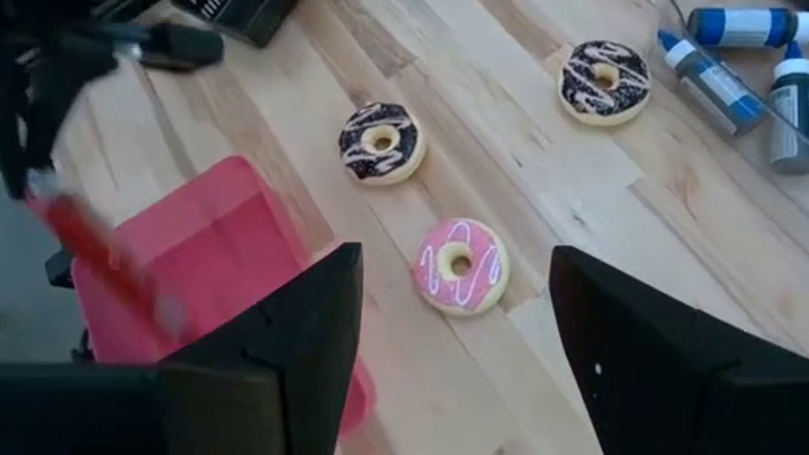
Input: In the photo, does the chocolate donut located at 604,85 appear to the left of the hand?
(A) No
(B) Yes
Output: (A)
Input: In the photo, does the pink donut located at 463,295 appear to the left of the hand?
(A) No
(B) Yes
Output: (A)
Input: In the photo, does the bottle located at 717,90 appear to the left of the hand?
(A) Yes
(B) No
Output: (B)
